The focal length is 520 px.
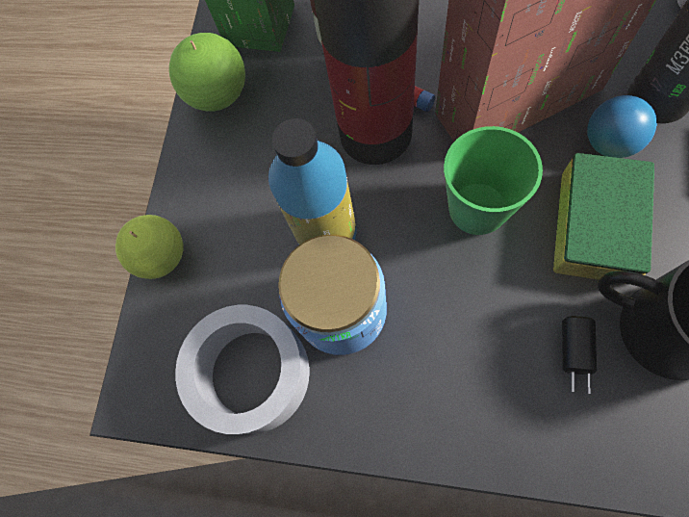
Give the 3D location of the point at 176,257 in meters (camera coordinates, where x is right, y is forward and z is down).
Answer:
(-0.161, 0.494, -0.001)

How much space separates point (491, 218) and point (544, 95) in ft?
0.457

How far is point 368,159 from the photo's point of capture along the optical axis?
0.529 meters

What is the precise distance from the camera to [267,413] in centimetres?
42.1

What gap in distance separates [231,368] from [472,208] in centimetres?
26.2

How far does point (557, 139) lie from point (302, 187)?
29.4 centimetres

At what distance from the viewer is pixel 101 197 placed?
1265 mm

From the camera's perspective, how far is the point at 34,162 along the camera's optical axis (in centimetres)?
131.8

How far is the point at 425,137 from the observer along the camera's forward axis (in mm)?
543

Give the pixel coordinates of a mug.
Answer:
(659, 324)

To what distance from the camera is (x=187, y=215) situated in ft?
1.772

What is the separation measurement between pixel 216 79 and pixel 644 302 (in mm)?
438

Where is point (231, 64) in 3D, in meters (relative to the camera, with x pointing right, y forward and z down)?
(-0.115, 0.527, -0.196)

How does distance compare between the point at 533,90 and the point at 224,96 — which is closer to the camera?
the point at 533,90

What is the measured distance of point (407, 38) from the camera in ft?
1.268

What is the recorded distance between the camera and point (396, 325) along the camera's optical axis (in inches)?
18.98

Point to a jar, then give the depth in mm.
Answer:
(334, 294), 394 mm

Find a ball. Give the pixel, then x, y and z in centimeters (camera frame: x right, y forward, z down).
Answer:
(622, 126), at (24.7, 46.9, -11.7)

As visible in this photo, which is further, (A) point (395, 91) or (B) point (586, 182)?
(B) point (586, 182)

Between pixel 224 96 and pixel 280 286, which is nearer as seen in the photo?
pixel 280 286
